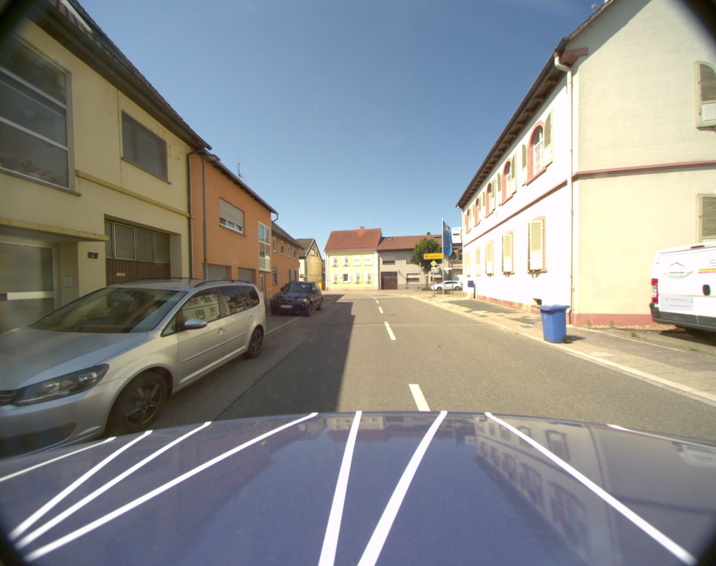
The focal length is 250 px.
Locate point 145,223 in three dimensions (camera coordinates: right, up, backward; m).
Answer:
(-6.29, 1.81, -7.38)

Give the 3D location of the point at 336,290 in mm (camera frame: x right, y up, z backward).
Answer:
(-4162, -857, -45481)

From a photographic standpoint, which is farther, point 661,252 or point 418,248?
point 418,248

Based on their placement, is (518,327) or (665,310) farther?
(518,327)

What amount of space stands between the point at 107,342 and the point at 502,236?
1527 cm

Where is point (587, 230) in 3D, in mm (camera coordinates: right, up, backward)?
(6688, 1629, -7366)

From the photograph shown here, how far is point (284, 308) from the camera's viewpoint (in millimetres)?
11322

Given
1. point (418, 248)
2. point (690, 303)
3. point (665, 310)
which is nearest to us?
point (690, 303)

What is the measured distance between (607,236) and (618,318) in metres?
2.39

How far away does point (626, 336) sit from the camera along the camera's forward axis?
22.2 ft

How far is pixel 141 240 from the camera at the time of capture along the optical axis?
897 centimetres

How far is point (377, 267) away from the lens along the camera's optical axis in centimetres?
4438

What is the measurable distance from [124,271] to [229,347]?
17.8ft

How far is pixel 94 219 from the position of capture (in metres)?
5.98

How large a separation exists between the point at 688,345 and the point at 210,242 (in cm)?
1541

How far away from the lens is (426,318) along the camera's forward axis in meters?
11.7

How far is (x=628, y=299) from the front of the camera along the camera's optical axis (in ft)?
23.7

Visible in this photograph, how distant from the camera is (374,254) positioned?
4450cm

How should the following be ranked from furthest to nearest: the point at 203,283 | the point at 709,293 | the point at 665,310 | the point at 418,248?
the point at 418,248
the point at 203,283
the point at 665,310
the point at 709,293

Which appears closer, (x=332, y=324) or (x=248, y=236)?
(x=332, y=324)

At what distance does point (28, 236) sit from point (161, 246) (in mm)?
4758

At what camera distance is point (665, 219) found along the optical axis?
7033 millimetres

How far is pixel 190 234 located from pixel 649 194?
1469cm
